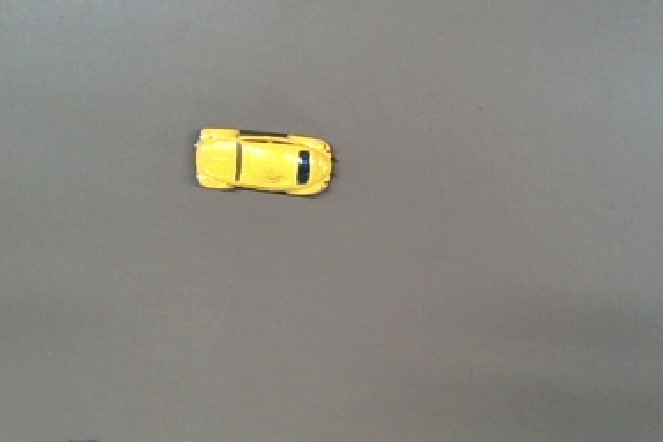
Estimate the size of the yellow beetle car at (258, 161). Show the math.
Real size ≈ 10.4 cm
Opposite edges: (197, 157), (332, 166)
Size in the image = √((332 − 197)² + (166 − 157)²) = 135 px
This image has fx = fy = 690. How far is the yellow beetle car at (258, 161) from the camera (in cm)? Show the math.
Distance from the camera = focal length × real size ÷ size in the image = 690 × 10.4 ÷ 135 = 53.2 cm
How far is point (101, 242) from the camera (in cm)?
56.0
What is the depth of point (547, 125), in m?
0.539
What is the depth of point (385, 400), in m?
0.578
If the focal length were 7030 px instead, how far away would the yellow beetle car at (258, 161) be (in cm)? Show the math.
Distance from the camera = focal length × real size ÷ size in the image = 7030 × 10.4 ÷ 135 = 541.6 cm
